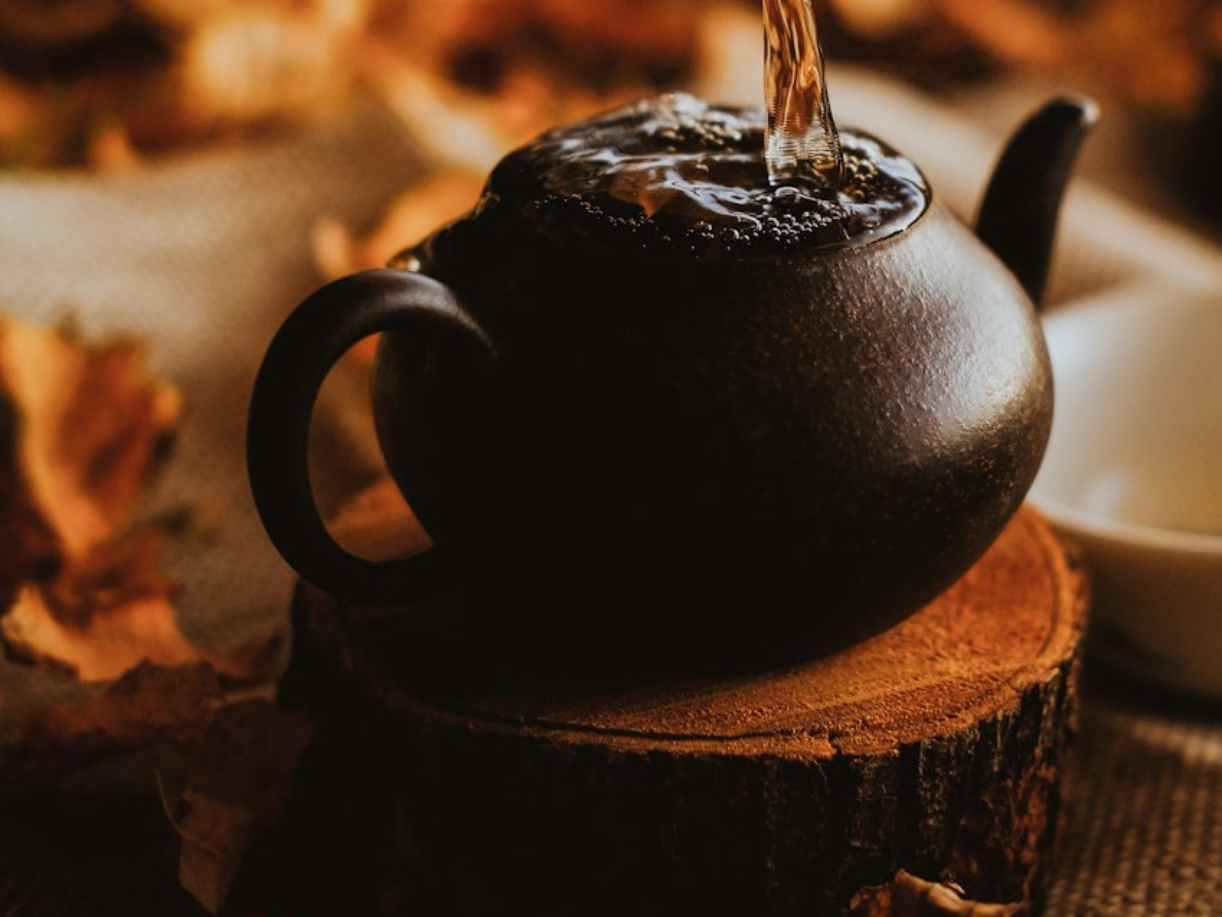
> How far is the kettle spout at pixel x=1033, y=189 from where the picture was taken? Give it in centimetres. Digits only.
50.7
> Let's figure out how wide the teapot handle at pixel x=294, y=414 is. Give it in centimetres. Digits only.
3.5
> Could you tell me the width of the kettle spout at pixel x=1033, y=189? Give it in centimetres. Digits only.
1.2
